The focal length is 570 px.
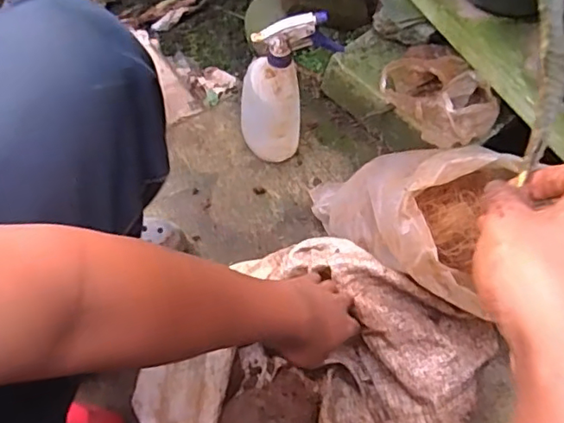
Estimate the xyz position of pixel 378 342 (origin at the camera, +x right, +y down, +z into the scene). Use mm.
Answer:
(112, 151, 654)

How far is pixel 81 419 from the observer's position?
1.766 ft

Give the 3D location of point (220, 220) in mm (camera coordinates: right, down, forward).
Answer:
(-91, 13, 834)

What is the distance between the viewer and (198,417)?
0.609 metres

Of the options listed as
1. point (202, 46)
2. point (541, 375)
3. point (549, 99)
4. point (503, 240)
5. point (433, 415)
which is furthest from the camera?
point (202, 46)

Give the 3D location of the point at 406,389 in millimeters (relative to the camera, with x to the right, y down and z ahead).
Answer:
(139, 199, 635)

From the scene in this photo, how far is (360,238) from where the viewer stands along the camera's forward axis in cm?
69.4

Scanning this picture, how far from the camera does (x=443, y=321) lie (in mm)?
656

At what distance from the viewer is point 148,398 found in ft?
2.207

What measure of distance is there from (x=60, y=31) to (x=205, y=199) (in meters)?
0.491

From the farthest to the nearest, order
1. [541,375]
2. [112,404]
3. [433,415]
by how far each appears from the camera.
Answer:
1. [112,404]
2. [433,415]
3. [541,375]

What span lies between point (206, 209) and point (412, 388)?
388 mm

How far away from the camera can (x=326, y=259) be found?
0.665 metres

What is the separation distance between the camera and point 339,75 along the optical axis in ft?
2.922

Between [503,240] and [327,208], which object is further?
[327,208]

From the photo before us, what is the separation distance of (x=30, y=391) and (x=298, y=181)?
51.7 centimetres

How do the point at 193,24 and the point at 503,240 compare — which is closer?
the point at 503,240

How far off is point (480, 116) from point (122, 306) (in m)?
0.632

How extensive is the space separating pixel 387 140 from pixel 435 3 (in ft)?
0.709

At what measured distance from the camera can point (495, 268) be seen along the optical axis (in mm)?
253

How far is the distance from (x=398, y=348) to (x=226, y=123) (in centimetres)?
46.5

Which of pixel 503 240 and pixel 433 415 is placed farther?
pixel 433 415

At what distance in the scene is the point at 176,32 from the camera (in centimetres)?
110.4
